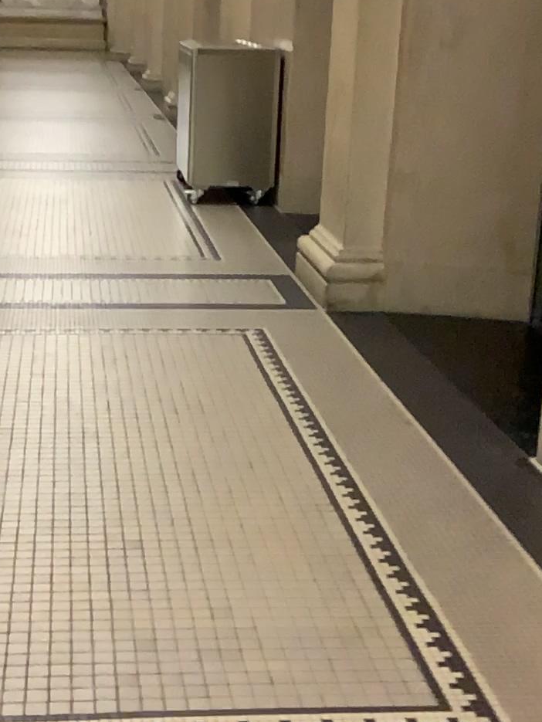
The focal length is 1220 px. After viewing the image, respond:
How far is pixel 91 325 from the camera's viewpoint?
487 centimetres

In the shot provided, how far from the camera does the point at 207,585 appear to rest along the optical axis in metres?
2.81

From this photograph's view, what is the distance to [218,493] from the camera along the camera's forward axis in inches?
131

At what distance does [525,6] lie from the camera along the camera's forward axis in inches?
199

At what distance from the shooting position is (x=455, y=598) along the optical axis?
111 inches

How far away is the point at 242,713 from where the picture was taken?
233 cm

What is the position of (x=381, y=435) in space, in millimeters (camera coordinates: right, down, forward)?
(336, 229, 3832)

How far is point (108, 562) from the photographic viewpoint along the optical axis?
2889 mm

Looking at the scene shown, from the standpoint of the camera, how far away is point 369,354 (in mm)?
4684

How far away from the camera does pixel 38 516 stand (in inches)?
122
